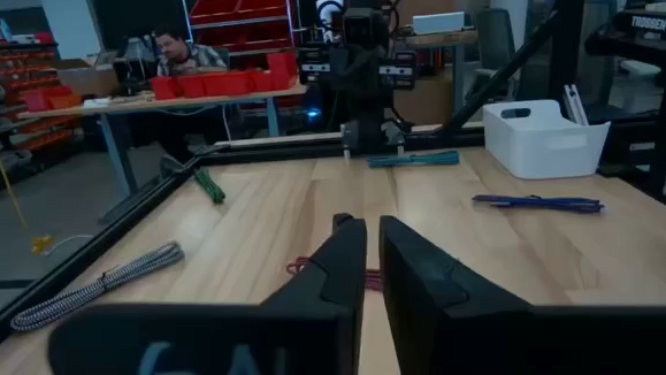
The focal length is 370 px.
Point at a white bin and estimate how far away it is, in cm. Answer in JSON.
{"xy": [544, 146], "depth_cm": 52.7}
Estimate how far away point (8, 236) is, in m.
2.497
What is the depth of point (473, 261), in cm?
40.0
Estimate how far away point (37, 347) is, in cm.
33.6
